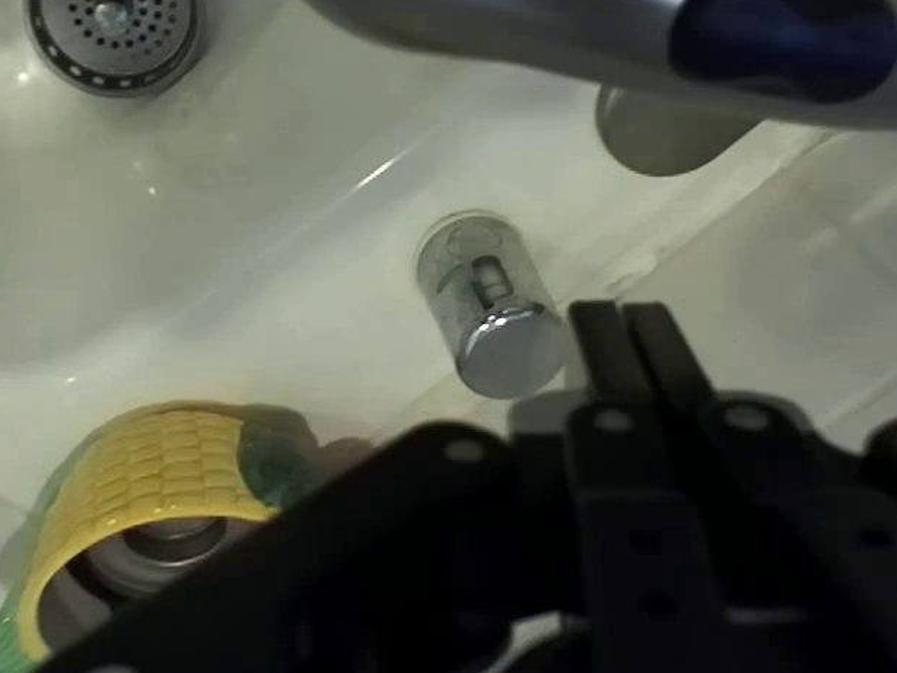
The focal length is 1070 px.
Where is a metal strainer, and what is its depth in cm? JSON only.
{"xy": [114, 9], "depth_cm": 52.0}
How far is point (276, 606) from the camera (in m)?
0.095
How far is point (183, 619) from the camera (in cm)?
9.4
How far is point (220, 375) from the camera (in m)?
0.436
